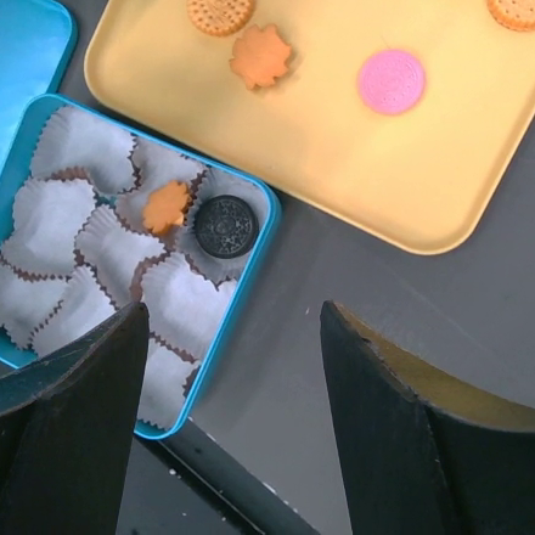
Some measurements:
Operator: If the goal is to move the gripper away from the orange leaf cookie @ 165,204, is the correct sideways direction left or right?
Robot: right
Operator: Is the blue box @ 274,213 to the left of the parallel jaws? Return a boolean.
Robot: false
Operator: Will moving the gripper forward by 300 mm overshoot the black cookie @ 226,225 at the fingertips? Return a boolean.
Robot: true
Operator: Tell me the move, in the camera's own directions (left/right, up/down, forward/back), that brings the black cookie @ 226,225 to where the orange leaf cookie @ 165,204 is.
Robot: 43 mm left, then 15 mm up, then 0 mm forward
